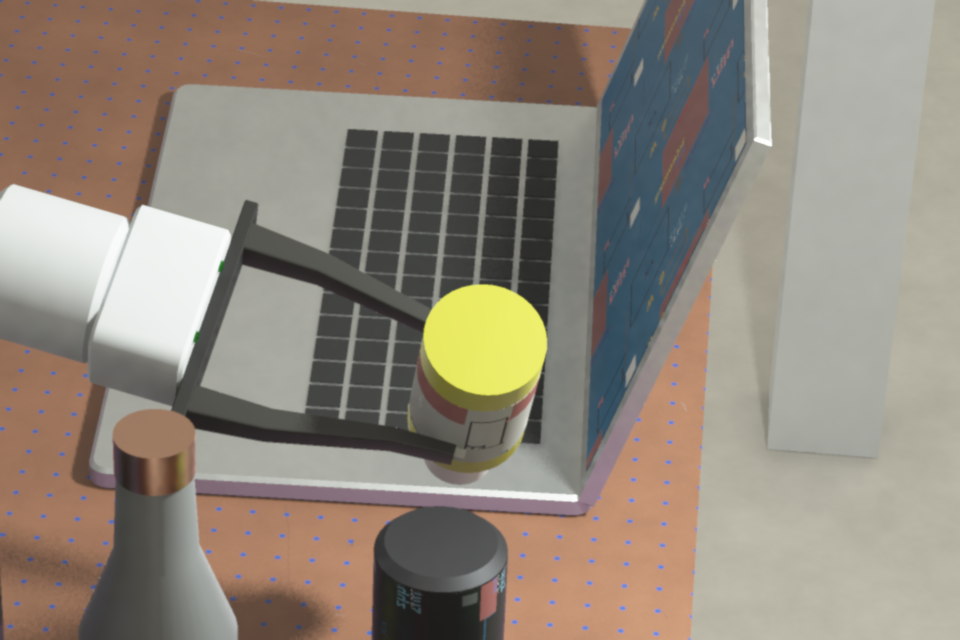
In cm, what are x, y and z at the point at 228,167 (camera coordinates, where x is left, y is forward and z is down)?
(13.0, 185.5, -7.9)

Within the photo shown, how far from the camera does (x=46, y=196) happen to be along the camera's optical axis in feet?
4.811

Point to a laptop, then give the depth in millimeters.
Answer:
[457, 217], 1823 millimeters

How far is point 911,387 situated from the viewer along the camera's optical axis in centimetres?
310.8

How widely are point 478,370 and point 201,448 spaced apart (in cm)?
27.8

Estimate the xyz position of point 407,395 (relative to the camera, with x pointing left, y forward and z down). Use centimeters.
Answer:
(3.4, 169.7, 3.6)

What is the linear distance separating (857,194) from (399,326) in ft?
3.878

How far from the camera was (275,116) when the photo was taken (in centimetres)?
189.7

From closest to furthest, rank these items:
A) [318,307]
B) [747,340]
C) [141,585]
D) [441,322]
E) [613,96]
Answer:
[141,585], [441,322], [318,307], [613,96], [747,340]

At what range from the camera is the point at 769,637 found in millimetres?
2828

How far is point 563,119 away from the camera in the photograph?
190.5cm

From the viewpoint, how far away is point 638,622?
5.206 feet

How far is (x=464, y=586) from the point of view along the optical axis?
54.99 inches

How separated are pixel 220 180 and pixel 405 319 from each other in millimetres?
384

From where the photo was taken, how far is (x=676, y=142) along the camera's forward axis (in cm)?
167.8

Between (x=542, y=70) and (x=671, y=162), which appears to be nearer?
(x=671, y=162)

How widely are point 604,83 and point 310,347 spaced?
0.310 meters

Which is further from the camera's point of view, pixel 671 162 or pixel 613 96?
pixel 613 96
